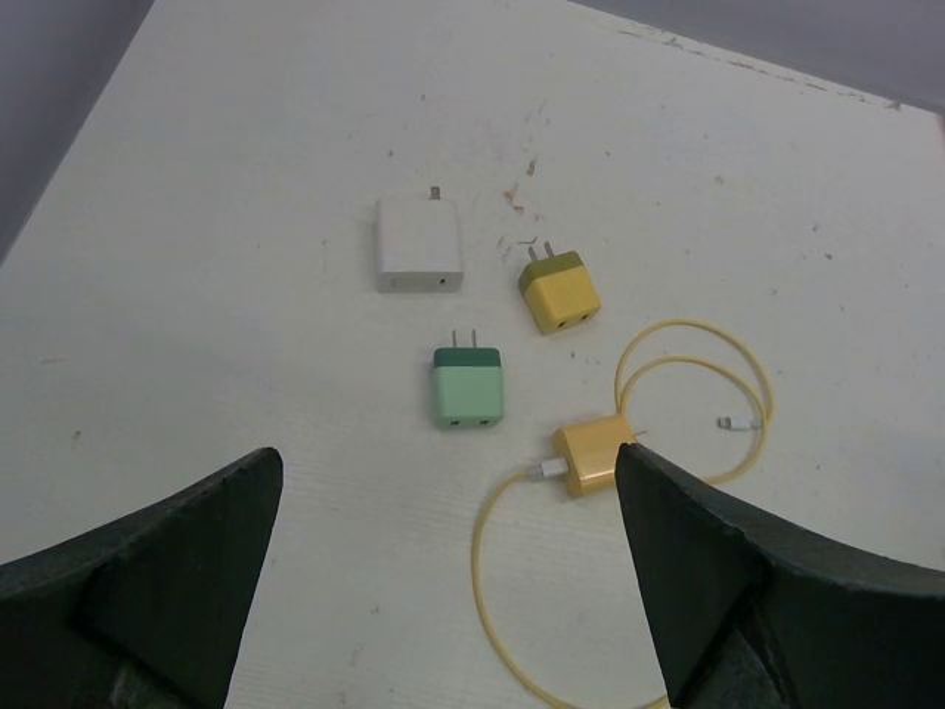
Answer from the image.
<question>What is the depth value of the yellow charger at (555, 284)? Use meters.</question>
<answer>0.378</answer>
<question>How wide do my fingers need to spread to hold the yellow charger at (555, 284)? Use meters.</question>
<answer>0.045</answer>
<question>What distance separates the white charger at (418, 229) from the green charger at (467, 372)? Use meters.</question>
<answer>0.102</answer>
<question>I need the width of the white charger at (418, 229). Use meters.</question>
<answer>0.053</answer>
